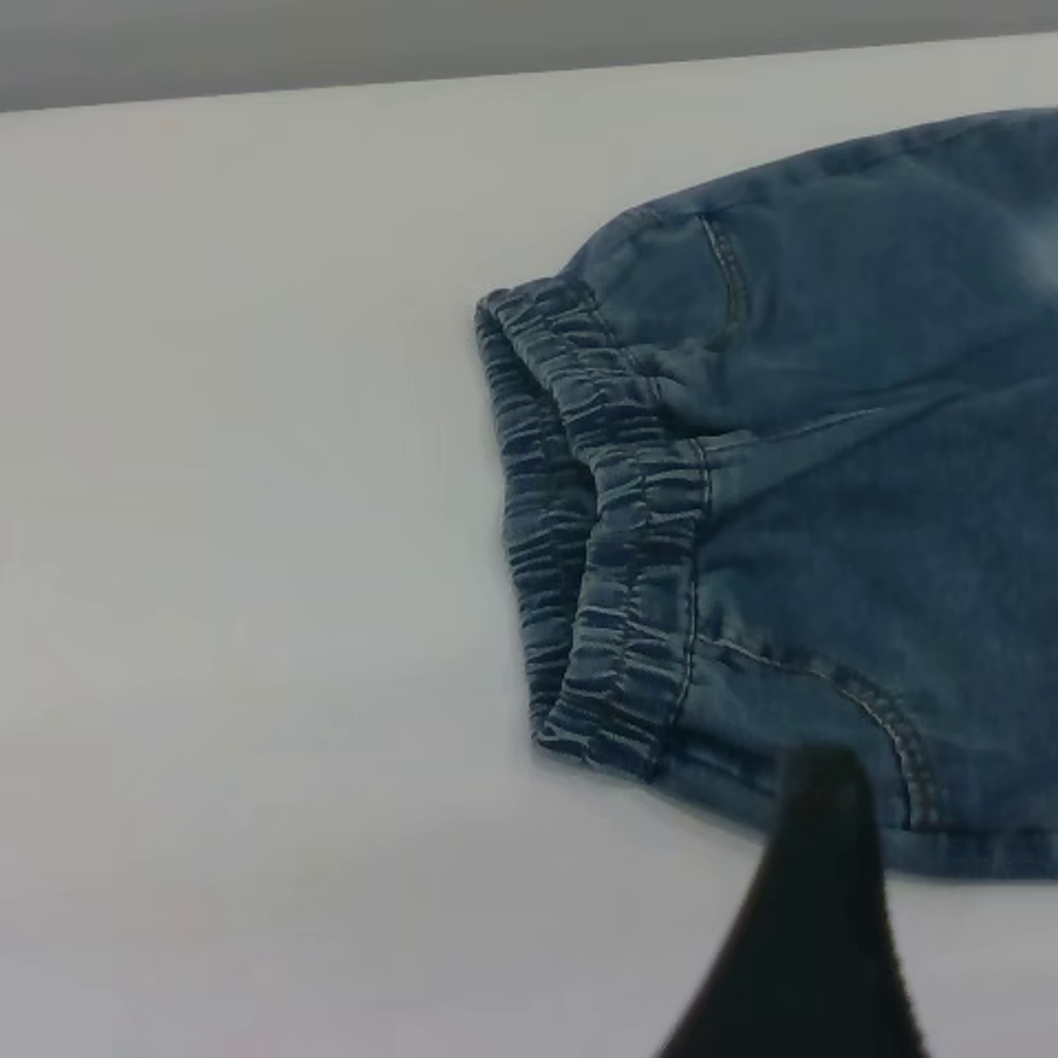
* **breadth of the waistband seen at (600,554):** 8 centimeters
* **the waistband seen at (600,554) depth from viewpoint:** 49 centimeters
